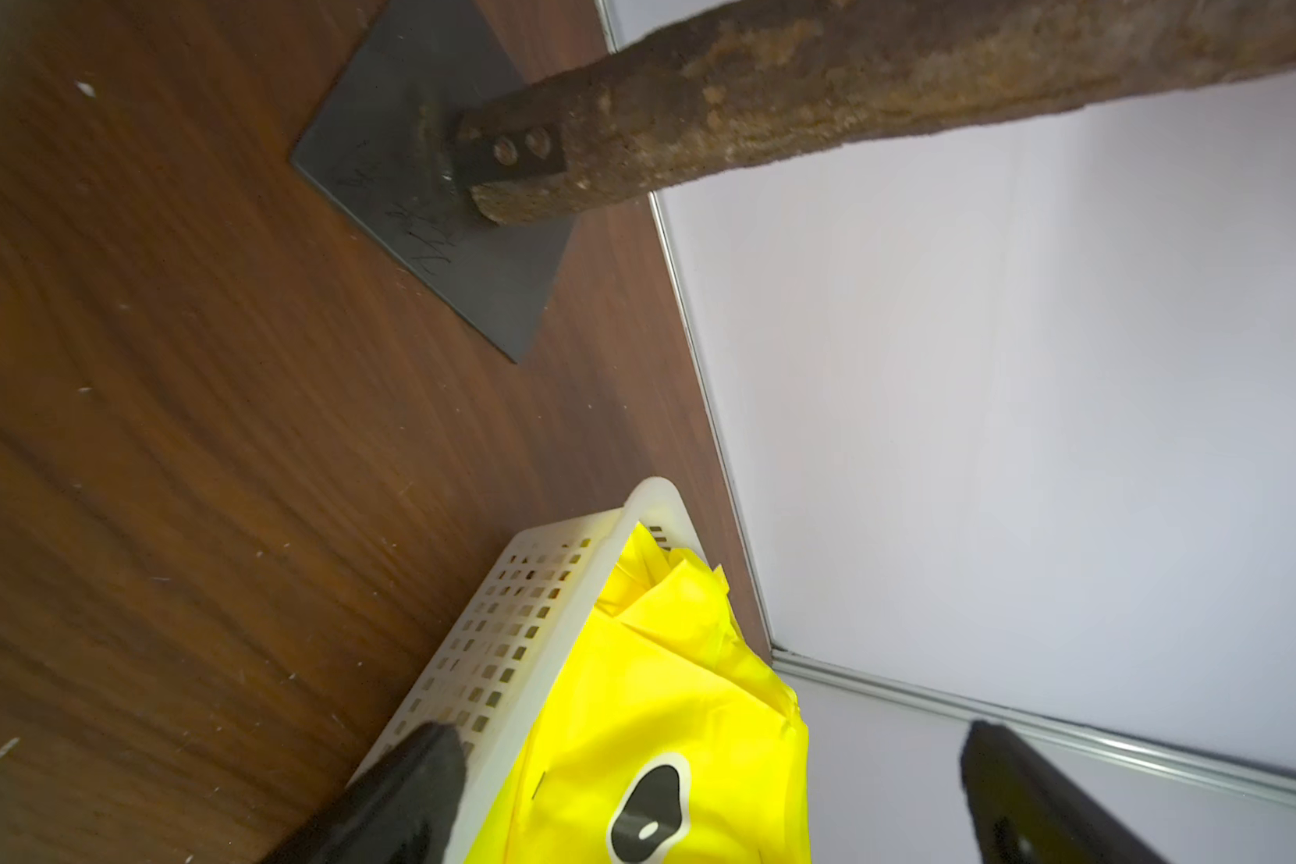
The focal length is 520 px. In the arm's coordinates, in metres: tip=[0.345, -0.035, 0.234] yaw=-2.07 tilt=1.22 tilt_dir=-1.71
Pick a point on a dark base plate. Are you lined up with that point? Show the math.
Dark base plate: pixel (444, 197)
Spot straight below the gripper: (100, 560)
Offset right in the picture ≈ 0.134 m
Offset up in the picture ≈ 0.137 m
Picture right, in the arm's axes = (cos(yaw), sin(yaw)) = (cos(-2.07), sin(-2.07)) = (-0.479, -0.878)
Picture up, in the arm's axes = (-sin(yaw), cos(yaw)) = (0.878, -0.479)
Move = offset right × picture right + offset up × picture up = 0.134 × (-0.479, -0.878) + 0.137 × (0.878, -0.479) = (0.056, -0.183) m
Target = tip + move = (0.345, -0.035) + (0.056, -0.183) = (0.401, -0.218) m
Length of the move = √(0.056² + (-0.183)²) = 0.191 m
Lined up (within 0.02 m)? 0.191 ≥ 0.02, so no
